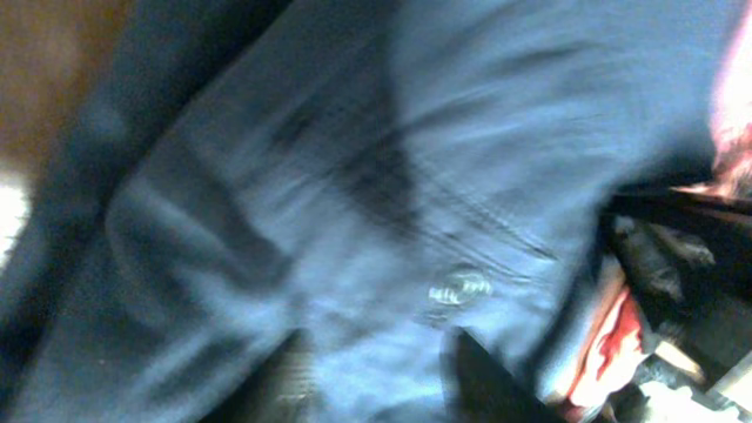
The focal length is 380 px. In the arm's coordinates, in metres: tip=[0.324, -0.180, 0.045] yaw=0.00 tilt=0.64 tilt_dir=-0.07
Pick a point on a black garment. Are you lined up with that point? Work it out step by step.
Black garment: pixel (403, 150)
Going straight down, the gripper lands at: (283, 247)
Offset right in the picture: about 0.052 m
Offset up in the picture: about 0.026 m
Picture right, in the arm's axes = (cos(yaw), sin(yaw)) = (cos(0.00), sin(0.00)) = (1.000, 0.000)
Picture up, in the arm's axes = (-sin(yaw), cos(yaw)) = (0.000, 1.000)
Move = offset right * picture right + offset up * picture up = 0.052 * (1.000, 0.000) + 0.026 * (0.000, 1.000) = (0.052, 0.026) m
New position = tip + move = (0.324, -0.180) + (0.052, 0.026) = (0.376, -0.154) m
Distance to move = sqrt(0.052^2 + 0.026^2) = 0.058 m
Lined up (within 0.02 m)? 0.058 >= 0.02, so no
